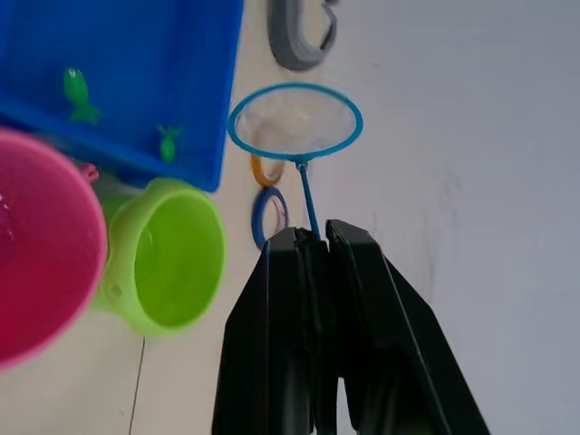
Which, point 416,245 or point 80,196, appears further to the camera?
point 416,245

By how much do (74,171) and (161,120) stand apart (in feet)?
0.525

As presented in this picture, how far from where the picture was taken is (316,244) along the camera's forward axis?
0.267 feet

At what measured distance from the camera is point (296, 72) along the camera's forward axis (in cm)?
56.2

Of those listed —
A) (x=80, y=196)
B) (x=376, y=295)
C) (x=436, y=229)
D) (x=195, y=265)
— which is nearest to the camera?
(x=376, y=295)

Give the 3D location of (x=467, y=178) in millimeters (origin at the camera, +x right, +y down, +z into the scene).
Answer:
(302, -61, 598)

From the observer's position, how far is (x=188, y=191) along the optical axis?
0.789 ft

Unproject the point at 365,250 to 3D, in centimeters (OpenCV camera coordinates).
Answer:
(1.5, 0.7, 7.1)

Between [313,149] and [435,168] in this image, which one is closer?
[313,149]

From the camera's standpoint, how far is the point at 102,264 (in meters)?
0.180

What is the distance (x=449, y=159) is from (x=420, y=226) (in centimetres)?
12.6

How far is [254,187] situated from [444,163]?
1.139 feet

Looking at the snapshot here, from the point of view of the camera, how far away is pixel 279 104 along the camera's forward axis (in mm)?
220

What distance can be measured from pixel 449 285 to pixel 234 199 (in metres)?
0.396

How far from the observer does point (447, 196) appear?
0.607 m

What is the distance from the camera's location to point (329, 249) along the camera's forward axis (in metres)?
0.079

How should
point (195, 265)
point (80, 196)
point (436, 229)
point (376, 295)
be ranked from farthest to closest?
point (436, 229)
point (195, 265)
point (80, 196)
point (376, 295)

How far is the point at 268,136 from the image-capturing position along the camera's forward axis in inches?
7.85

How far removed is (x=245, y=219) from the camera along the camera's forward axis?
45.9 centimetres

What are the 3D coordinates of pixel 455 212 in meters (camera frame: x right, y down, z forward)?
(0.283, -0.004, 0.601)

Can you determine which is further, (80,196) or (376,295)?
(80,196)

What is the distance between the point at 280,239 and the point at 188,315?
0.667ft
